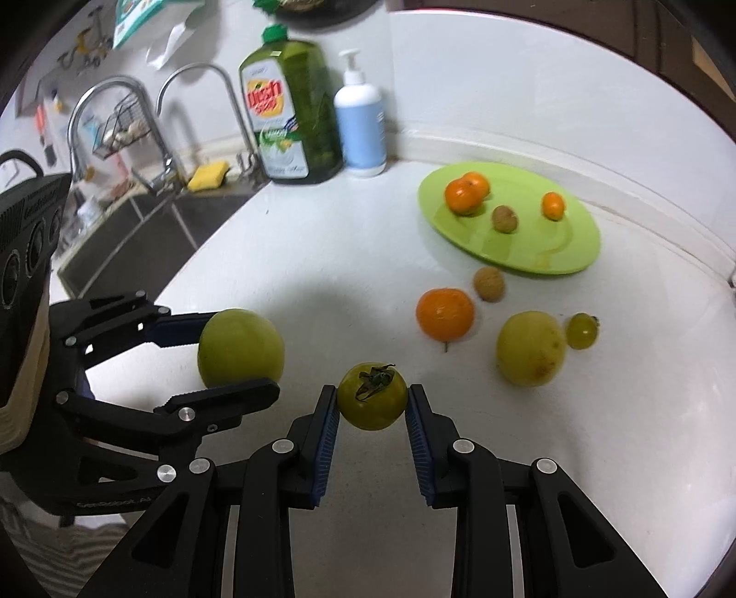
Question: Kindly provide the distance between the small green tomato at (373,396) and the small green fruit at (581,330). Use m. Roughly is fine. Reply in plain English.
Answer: As the crow flies, the small green tomato at (373,396) to the small green fruit at (581,330) is 0.17 m.

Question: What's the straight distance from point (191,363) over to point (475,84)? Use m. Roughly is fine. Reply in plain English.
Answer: The distance of point (191,363) from point (475,84) is about 0.47 m.

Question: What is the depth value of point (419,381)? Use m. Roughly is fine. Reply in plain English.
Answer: Point (419,381) sits 0.19 m from the camera.

